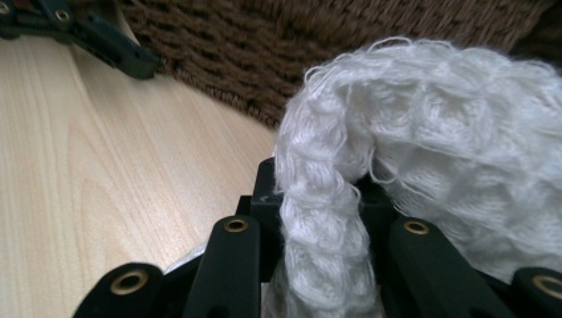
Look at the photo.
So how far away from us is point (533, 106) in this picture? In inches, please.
About 2.8 in.

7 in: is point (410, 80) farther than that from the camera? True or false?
False.

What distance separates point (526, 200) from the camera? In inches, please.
About 2.8 in.

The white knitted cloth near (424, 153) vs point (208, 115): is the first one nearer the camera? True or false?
True.

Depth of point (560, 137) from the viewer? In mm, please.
About 68 mm.

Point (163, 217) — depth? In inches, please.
About 5.4 in.

